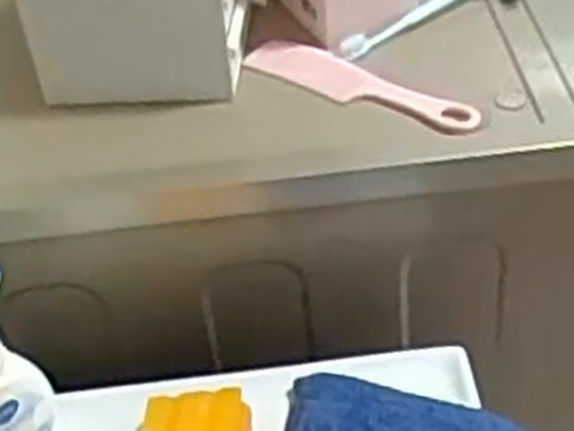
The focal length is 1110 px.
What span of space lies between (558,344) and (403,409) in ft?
0.859

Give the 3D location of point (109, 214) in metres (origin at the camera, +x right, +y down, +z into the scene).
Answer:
(-0.133, 0.000, 0.836)

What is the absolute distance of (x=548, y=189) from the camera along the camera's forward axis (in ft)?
2.772

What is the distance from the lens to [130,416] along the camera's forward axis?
2.661 feet

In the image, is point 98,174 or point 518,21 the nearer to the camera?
point 98,174

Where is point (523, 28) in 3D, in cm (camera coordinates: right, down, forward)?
(21.0, -16.6, 99.1)

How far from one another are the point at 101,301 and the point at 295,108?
22.0 cm

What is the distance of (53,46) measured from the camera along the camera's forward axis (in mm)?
873

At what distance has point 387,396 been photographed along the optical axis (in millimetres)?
775

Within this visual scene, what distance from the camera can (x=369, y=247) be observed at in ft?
2.903

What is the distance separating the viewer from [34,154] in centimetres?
85.3

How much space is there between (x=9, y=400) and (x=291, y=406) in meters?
0.202

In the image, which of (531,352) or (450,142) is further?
(531,352)

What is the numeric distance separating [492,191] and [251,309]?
22.4 centimetres

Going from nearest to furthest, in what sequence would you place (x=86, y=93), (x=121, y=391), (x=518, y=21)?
1. (x=121, y=391)
2. (x=86, y=93)
3. (x=518, y=21)

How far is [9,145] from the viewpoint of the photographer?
86.2 centimetres

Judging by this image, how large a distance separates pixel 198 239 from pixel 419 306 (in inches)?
7.97

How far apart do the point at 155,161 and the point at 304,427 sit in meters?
0.233

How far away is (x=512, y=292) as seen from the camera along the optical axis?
36.62 inches

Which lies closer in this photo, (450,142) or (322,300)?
(450,142)

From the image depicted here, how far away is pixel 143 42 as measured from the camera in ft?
2.864

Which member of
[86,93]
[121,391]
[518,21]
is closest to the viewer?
[121,391]

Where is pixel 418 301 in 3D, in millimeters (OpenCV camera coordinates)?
(110, 73, 930)
